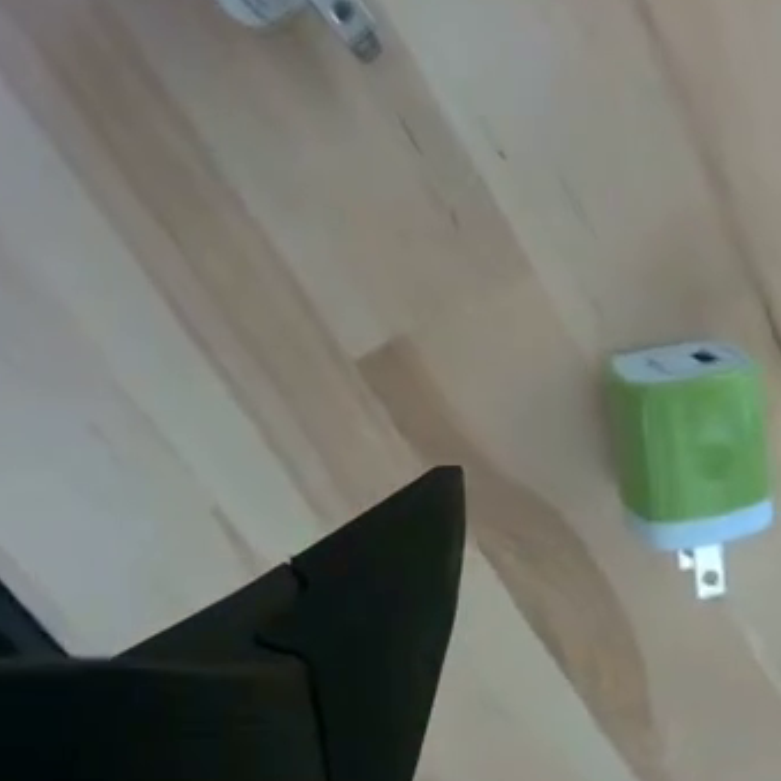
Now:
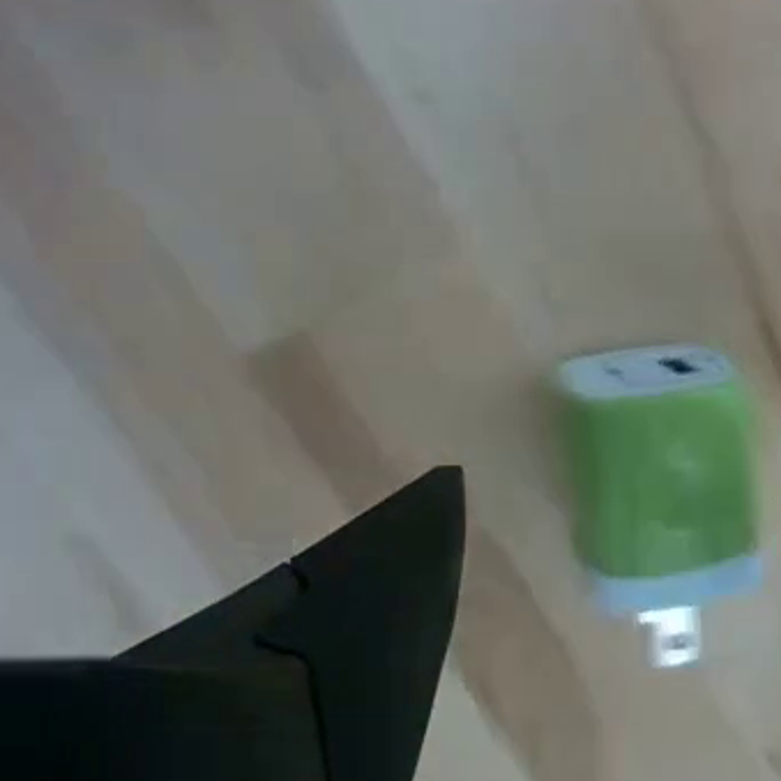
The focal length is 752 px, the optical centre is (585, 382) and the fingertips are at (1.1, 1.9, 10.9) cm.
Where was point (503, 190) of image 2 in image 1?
[563, 223]
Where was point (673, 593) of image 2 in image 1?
[701, 534]
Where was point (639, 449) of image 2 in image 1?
[674, 422]
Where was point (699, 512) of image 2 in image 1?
[722, 470]
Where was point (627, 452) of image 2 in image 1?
[664, 425]
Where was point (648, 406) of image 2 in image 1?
[680, 389]
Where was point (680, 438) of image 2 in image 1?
[707, 413]
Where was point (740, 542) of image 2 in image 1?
[756, 492]
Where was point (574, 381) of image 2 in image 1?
[622, 371]
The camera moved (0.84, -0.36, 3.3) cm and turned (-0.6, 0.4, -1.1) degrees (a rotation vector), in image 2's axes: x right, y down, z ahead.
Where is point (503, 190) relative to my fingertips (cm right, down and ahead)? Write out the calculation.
Same point in image 1: (563, 223)
Lens distortion: small
Without the rotation = (563, 223) rotated by (0.6, -0.4, 1.1) degrees = (561, 214)
Shift in x = 561 - 503 = 58 px
Pixels from centre = 561 - 585 = -24 px
Depth = (focal length · move right - pixels from centre · move ahead) / shift = (752 · 0.84 - (-24) · 3.3) / 58 = (631.68 - (-79.2)) / 58 = 710.88 / 58 = 12.3 cm
Right of the camera = (x - centre x) · depth / focal length = (503 - 585) · 12.3 / 752 = -1.3 cm
Down from the camera = (y - centre y) · depth / focal length = (190 - 382) · 12.3 / 752 = -3.1 cm
From the fingertips = (right, down, depth) - fingertips = (-1.3, -3.1, 12.3) - (1.1, 1.9, 10.9) = (-2.4, -5.0, 1.4) cm
Between the fingers? no
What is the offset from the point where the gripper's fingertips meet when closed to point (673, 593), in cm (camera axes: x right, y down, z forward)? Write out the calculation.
Same point in image 1: (701, 534)
Lens distortion: small
Without the rotation = (701, 534) rotated by (0.6, -0.4, 1.1) degrees = (693, 528)
Shift in y = 528 - 593 = -65 px
Pixels from centre = 528 - 382 = 146 px
Depth = (focal length · move down - pixels from centre · move ahead) / shift = (752 · (-0.36) - 146 · 3.3) / (-65) = (-270.72 - 481.8) / (-65) = -752.52 / (-65) = 11.6 cm
Right of the camera = (x - centre x) · depth / focal length = (673 - 585) · 11.6 / 752 = 1.4 cm
Down from the camera = (y - centre y) · depth / focal length = (593 - 382) · 11.6 / 752 = 3.3 cm
From the fingertips = (right, down, depth) - fingertips = (1.4, 3.3, 11.6) - (1.1, 1.9, 10.9) = (0.3, 1.4, 0.7) cm
Between the fingers? maybe
